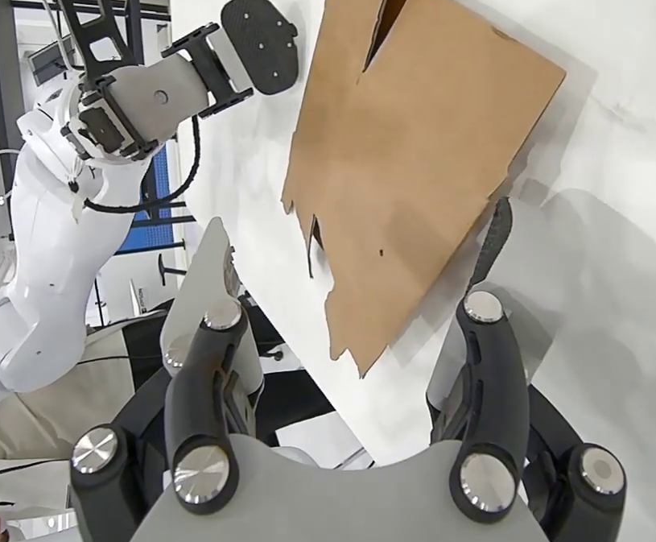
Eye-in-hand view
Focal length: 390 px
real distance the spot at 575,474 to the spot at 4,68 ... 1536 millimetres
foreground pick, the spot at 585,378 vs the spot at 363,88 ... the spot at 585,378
nearer the camera, the spot at 220,105 or the spot at 134,348 ... the spot at 220,105
depth reading for the spot at 575,474 ... 71 millimetres
